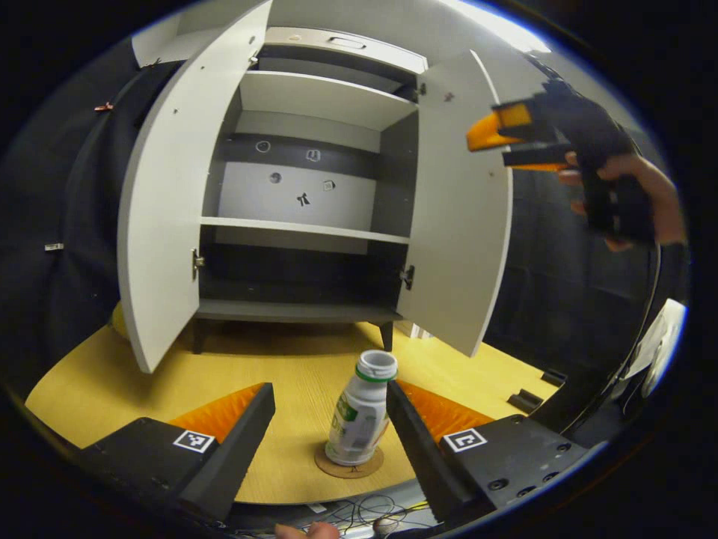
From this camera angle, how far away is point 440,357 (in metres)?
0.597

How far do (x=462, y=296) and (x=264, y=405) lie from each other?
1.232 feet

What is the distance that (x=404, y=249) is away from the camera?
585 mm

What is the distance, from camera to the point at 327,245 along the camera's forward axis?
772mm

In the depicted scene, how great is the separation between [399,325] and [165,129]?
79.7 cm

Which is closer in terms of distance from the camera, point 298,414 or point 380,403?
point 380,403

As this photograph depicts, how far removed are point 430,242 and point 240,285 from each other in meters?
0.513

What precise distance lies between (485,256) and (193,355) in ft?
2.079

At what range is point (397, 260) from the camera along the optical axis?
2.007ft

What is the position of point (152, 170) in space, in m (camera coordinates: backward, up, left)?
(-0.157, 0.121, 0.208)

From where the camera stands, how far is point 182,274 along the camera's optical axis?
1.000 feet

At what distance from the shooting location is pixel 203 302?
45.0 cm

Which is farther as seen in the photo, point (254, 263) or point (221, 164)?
point (254, 263)

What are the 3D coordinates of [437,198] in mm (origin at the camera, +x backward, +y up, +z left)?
(-473, 170, -170)

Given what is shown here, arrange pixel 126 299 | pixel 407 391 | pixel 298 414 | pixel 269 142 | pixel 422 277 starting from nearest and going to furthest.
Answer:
pixel 407 391 → pixel 126 299 → pixel 298 414 → pixel 422 277 → pixel 269 142

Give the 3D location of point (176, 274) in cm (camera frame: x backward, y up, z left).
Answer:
(-27.7, -0.7, 26.7)

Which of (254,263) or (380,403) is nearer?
(380,403)

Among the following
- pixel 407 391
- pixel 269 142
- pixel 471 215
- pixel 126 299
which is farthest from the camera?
pixel 269 142

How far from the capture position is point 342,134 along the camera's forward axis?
713mm

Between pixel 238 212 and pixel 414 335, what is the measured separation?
2.269ft

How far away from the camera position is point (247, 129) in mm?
584

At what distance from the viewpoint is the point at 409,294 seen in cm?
54.5

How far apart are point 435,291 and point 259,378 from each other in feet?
1.347
